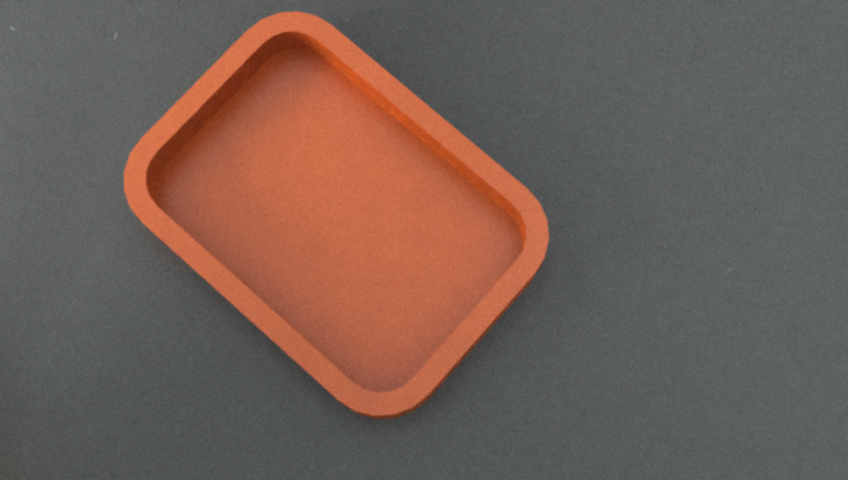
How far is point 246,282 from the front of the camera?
351 millimetres

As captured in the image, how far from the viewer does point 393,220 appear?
1.165 feet

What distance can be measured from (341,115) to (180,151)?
5.4 cm

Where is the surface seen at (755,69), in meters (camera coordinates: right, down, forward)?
(0.112, -0.058, 0.369)

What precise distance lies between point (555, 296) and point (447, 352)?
4.4 cm

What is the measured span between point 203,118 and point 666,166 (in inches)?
6.05

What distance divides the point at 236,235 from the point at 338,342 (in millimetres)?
49

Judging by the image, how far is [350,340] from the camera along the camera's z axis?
34.6 centimetres

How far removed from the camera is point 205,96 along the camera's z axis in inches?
13.81

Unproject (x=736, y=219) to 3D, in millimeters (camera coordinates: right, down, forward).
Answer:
(102, -7, 357)

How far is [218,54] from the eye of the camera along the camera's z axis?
37.1 cm

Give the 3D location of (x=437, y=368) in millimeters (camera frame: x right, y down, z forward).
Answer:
(4, 39, 331)

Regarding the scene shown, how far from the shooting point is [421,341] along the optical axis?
1.136 feet

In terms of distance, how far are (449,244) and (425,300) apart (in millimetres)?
20

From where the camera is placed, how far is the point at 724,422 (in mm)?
343

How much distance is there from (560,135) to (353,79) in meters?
0.071

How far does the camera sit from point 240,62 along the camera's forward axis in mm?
353

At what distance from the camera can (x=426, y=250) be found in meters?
0.353
